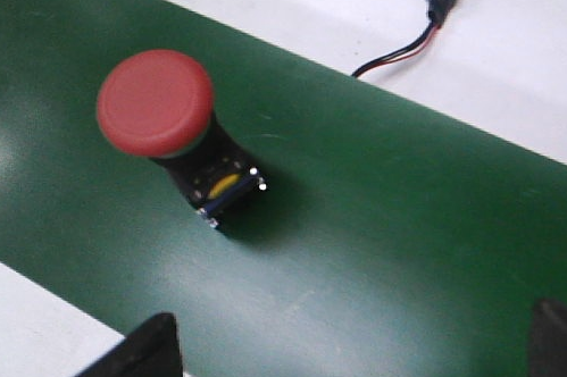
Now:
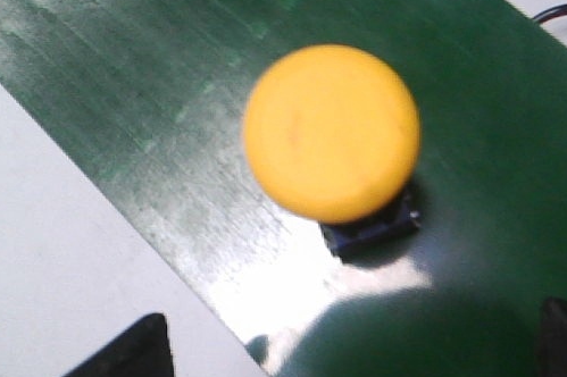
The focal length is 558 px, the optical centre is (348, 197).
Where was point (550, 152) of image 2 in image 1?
[370, 154]
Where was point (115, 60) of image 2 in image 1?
[26, 178]
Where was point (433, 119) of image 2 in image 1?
[282, 154]
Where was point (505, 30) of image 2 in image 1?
[317, 81]
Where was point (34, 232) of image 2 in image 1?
out of view
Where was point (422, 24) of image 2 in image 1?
[258, 92]
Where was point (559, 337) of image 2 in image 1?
on the gripper
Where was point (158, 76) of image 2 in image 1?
[63, 180]
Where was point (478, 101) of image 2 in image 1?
[312, 133]
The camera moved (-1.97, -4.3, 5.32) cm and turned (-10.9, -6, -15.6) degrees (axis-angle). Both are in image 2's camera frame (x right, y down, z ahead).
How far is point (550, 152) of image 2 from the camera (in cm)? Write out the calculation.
Same point in image 1: (370, 154)
Lens distortion: small
Without the rotation = (370, 154) rotated by (10.9, 6, 15.6) degrees = (456, 61)
Shift in x = 456 - 550 = -94 px
Pixels from centre = 456 - 348 = 108 px
Depth = (focal length × move right - pixels from centre × move ahead) / shift = (558 × (-1.97) - 108 × 5.32) / (-94) = (-1099.26 - 574.56) / (-94) = -1673.82 / (-94) = 17.8 cm
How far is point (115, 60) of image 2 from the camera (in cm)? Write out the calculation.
Same point in image 1: (26, 178)
Lens distortion: small
Without the rotation = (26, 178) rotated by (10.9, 6, 15.6) degrees = (119, -3)
Shift in y = -3 - 60 = -63 px
Pixels from centre = -3 - 197 = -200 px
Depth = (focal length × move down - pixels from centre × move ahead) / shift = (558 × (-4.3) - (-200) × 5.32) / (-63) = (-2399.4 - (-1064)) / (-63) = -1335.4 / (-63) = 21.2 cm
